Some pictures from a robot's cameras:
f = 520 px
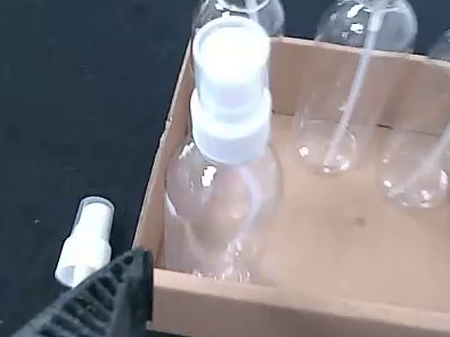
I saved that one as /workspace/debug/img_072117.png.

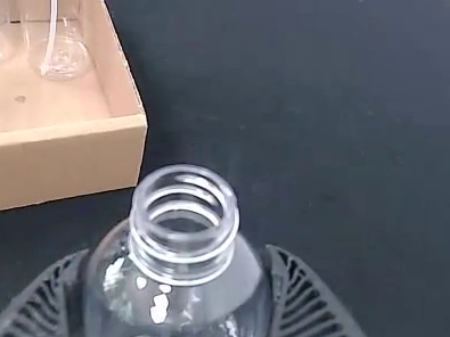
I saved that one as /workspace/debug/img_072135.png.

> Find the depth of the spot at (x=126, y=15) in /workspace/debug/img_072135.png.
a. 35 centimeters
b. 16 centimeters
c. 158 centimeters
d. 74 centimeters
a
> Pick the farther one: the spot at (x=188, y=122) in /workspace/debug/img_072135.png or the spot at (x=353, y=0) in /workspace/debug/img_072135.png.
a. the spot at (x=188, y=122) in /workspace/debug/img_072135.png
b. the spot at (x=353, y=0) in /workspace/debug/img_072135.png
b
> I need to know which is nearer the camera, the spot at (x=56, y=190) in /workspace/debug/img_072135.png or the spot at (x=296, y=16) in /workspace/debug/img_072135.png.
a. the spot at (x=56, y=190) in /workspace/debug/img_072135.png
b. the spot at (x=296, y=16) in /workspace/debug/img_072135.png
a
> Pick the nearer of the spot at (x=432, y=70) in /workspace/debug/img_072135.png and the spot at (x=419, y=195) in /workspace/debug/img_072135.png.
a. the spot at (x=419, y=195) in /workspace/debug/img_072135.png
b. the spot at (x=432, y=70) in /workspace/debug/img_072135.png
a
